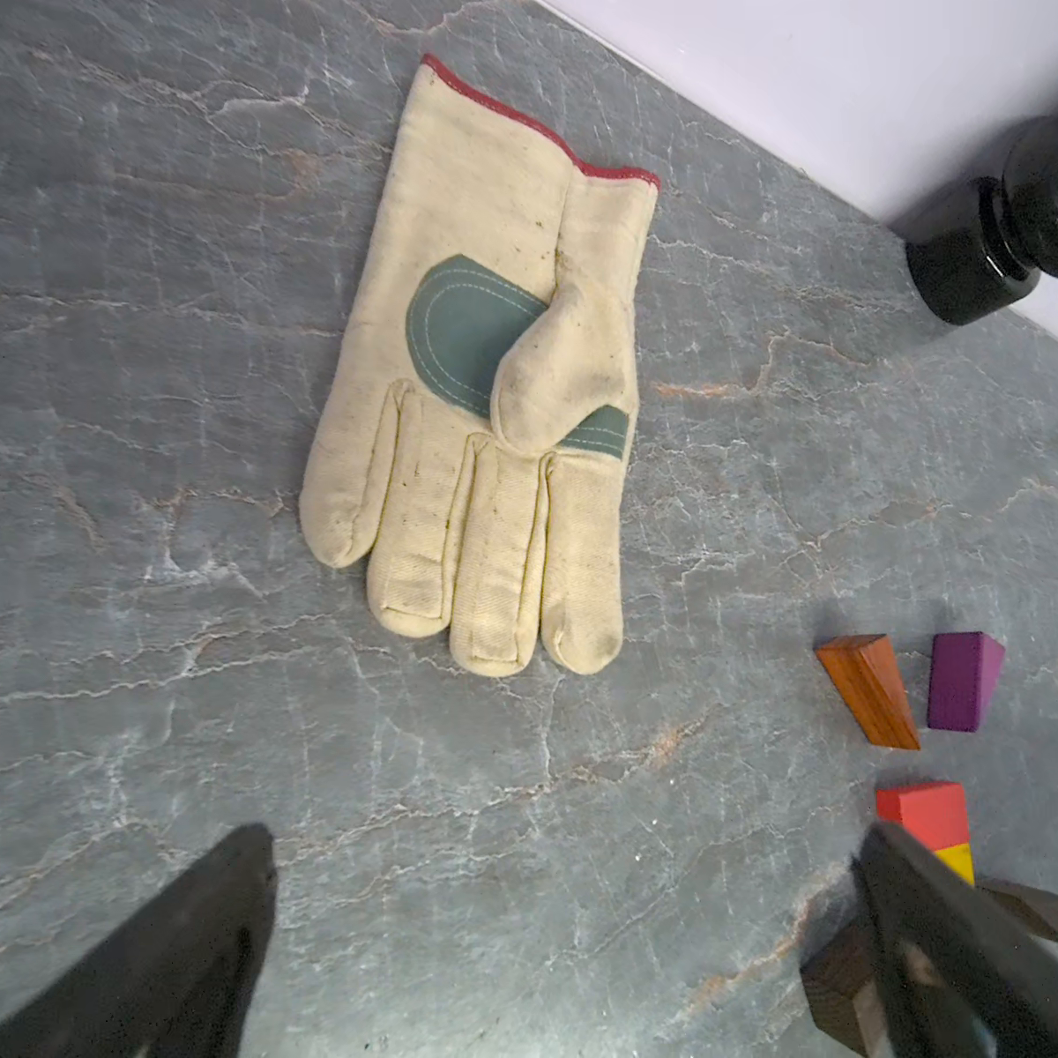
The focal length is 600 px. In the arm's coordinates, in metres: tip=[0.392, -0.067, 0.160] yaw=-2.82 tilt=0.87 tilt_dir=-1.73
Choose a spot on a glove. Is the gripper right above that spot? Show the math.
Glove: at (479, 413)
Spot straight below the gripper: (369, 771)
Offset right in the image ≈ 0.033 m
Offset up in the image ≈ 0.133 m
Image right, in the arm's axes = (cos(yaw), sin(yaw)) = (cos(-2.82), sin(-2.82)) = (-0.949, -0.316)
Image up, in the arm's axes = (-sin(yaw), cos(yaw)) = (0.316, -0.949)
Move = offset right × image right + offset up × image up = 0.033 × (-0.949, -0.316) + 0.133 × (0.316, -0.949) = (0.011, -0.137) m
Target = tip + move = (0.392, -0.067) + (0.011, -0.137) = (0.403, -0.204) m
Distance to move = √(0.011² + (-0.137)²) = 0.137 m
Lined up (within 0.02 m)? 0.137 ≥ 0.02, so no
